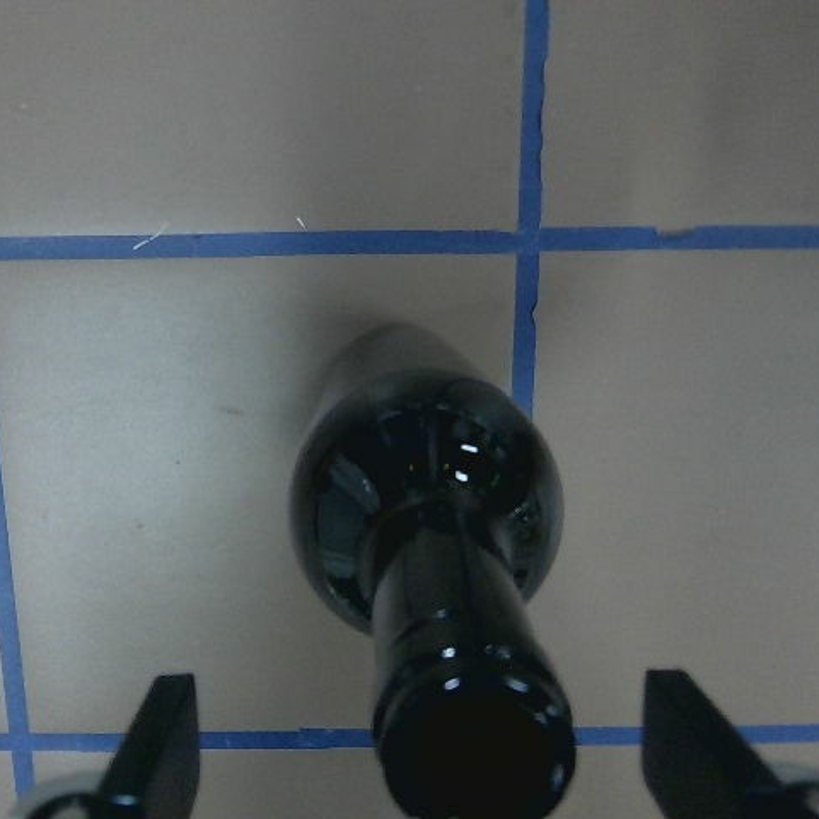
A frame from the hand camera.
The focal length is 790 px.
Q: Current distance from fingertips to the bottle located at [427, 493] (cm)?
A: The fingertips are 4.4 cm from the bottle located at [427, 493].
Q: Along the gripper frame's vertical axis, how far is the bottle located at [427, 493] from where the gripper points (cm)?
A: In the tool frame, the vertical correction needed to align with the bottle located at [427, 493] is 3.6 cm up.
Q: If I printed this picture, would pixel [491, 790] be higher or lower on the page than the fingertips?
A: In the picture, pixel [491, 790] appears lower than the fingertips.
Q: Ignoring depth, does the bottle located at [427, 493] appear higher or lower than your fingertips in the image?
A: The bottle located at [427, 493] is higher in the image.
